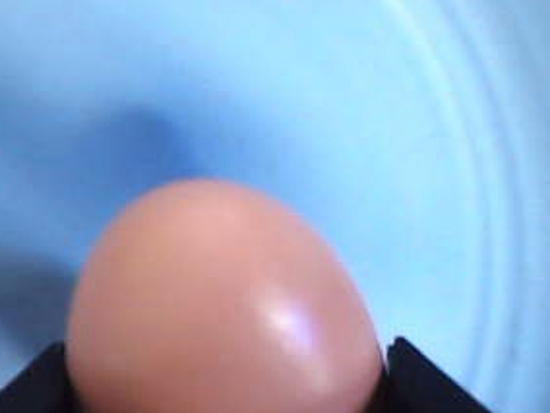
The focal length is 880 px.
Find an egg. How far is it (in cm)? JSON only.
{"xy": [225, 357], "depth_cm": 9.8}
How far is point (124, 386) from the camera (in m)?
0.101
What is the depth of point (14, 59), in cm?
16.4
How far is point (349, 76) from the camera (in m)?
0.183
